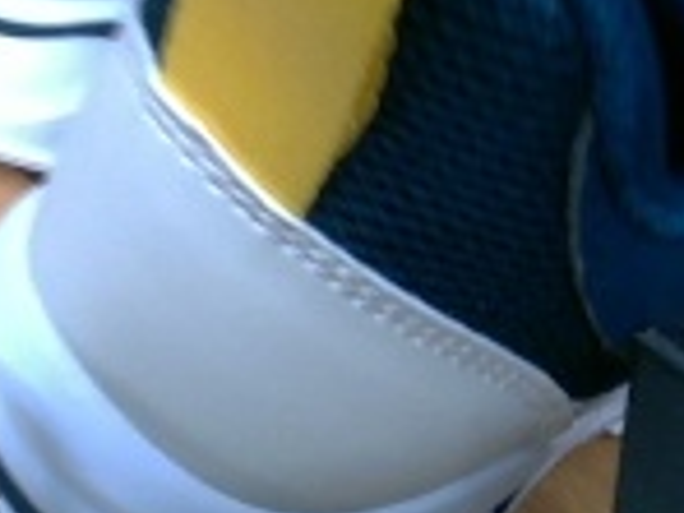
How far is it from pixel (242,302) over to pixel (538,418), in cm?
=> ~3.4 centimetres.
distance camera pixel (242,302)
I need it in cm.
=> ~11.1 centimetres.
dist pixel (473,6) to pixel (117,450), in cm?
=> ~6.6 centimetres.
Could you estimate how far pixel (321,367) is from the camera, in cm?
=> ~11.2 centimetres.
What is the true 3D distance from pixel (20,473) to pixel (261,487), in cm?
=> ~3.3 centimetres.
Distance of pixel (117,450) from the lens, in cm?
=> ~12.2 centimetres.
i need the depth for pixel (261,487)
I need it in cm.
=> ~12.0 centimetres.
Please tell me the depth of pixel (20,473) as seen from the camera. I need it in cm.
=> ~12.7 centimetres.
